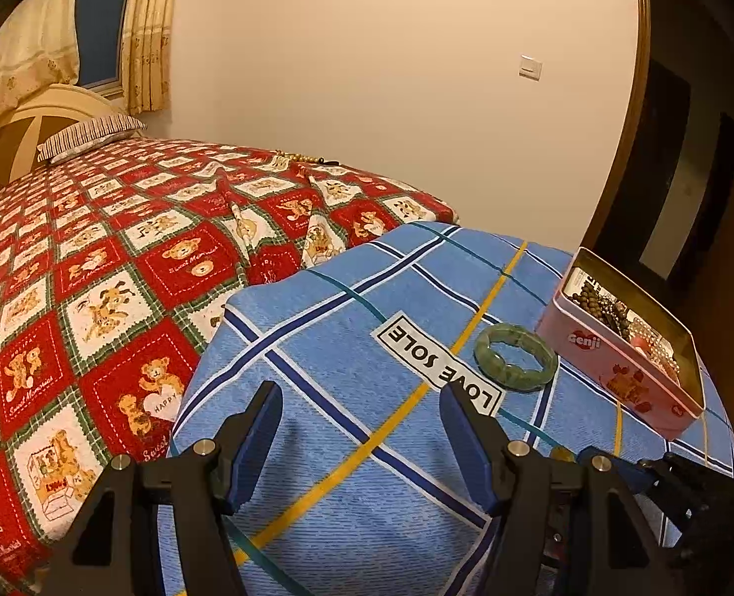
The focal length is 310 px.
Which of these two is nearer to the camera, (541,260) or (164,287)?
(164,287)

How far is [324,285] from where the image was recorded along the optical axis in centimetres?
20.9

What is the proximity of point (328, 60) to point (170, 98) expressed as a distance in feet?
3.577

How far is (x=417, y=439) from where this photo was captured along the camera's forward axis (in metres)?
0.145

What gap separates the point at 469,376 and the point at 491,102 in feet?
4.094

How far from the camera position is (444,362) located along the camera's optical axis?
0.194 meters

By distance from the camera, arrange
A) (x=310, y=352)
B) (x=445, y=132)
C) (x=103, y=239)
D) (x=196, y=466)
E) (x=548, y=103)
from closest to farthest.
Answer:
(x=196, y=466), (x=310, y=352), (x=103, y=239), (x=548, y=103), (x=445, y=132)

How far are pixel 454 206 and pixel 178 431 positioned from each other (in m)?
1.384

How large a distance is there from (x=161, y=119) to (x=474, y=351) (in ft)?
7.228

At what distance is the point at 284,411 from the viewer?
0.138 metres

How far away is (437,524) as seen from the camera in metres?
0.109

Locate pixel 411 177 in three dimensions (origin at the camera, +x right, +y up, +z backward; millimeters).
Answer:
(209, 569, -1351)

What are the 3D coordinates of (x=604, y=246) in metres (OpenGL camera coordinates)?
(1.499, 0.337, -1.482)

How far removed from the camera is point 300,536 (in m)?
0.094

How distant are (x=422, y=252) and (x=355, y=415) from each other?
7.07 inches

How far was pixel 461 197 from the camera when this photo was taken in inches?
50.45

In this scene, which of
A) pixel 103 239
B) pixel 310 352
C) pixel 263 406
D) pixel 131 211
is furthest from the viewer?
pixel 131 211

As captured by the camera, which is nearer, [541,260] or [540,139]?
[541,260]

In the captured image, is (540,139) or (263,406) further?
(540,139)

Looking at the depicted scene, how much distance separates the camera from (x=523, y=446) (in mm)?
73

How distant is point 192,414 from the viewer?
13.0 cm

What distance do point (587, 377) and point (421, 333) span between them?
0.156 meters

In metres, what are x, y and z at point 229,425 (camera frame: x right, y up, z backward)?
(-0.042, -0.040, -0.082)
